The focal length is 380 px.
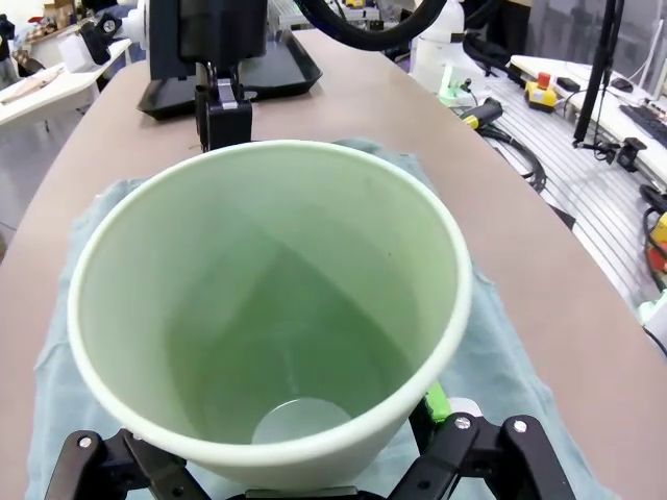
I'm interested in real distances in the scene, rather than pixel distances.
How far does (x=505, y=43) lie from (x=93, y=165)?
2.958 meters

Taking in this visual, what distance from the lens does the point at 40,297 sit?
28.3cm

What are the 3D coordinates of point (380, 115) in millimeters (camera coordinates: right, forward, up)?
(75, 484, 194)

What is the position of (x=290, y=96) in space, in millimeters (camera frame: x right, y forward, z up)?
(-53, 535, 245)

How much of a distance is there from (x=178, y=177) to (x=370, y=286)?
0.071 metres

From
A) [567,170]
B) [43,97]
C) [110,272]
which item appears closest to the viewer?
[110,272]

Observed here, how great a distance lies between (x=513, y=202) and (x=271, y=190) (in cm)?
31.5

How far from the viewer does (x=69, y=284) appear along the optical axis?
0.954 feet

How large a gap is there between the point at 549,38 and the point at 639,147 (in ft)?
11.811

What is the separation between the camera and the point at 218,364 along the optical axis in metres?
0.140

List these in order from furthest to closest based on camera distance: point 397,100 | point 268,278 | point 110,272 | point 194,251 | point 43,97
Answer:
1. point 43,97
2. point 397,100
3. point 268,278
4. point 194,251
5. point 110,272

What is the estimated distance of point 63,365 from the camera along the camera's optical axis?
0.208m

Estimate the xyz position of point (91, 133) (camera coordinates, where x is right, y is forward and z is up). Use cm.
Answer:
(-38.1, 51.0, 20.3)

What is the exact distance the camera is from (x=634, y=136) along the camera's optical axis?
0.663 m

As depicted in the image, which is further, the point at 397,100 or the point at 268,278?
the point at 397,100

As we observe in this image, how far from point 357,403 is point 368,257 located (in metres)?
0.085

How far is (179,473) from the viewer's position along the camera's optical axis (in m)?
0.079

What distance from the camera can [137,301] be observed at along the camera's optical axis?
3.86 inches

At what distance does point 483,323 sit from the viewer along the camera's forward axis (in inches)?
9.09

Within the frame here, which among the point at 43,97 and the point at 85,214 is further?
the point at 43,97

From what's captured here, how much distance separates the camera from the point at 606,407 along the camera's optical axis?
199 millimetres
